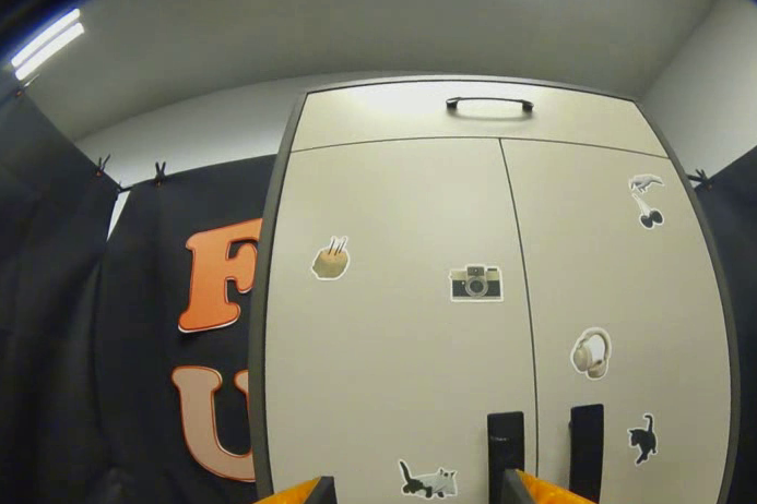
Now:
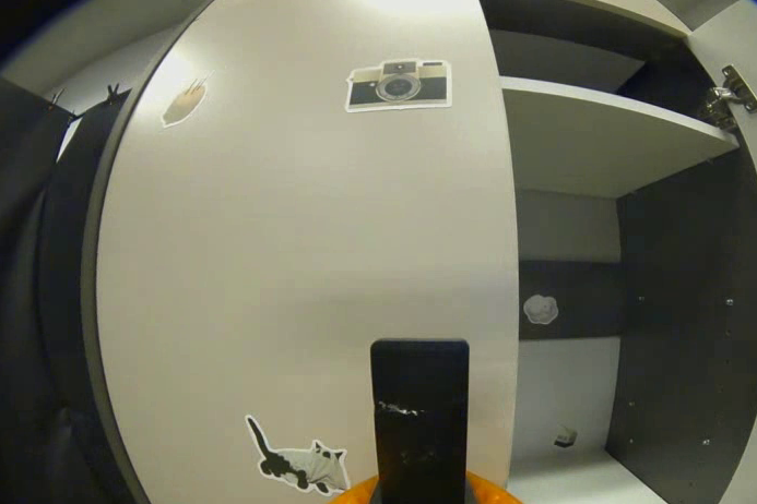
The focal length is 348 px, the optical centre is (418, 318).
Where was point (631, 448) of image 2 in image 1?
hidden
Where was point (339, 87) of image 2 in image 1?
[444, 279]
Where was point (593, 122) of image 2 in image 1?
hidden
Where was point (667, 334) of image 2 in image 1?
hidden
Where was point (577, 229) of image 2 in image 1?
hidden
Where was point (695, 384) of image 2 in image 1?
hidden
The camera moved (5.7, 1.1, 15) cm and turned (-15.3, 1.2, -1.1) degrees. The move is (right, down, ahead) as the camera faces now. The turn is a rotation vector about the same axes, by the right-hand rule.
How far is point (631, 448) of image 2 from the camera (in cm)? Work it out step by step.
Same point in image 1: hidden, so can't triangulate
Depth ≈ 38.6 cm
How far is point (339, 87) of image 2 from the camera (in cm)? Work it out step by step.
Same point in image 1: (444, 279)
Lens distortion: too large to triangulate
Depth ≈ 14.2 cm
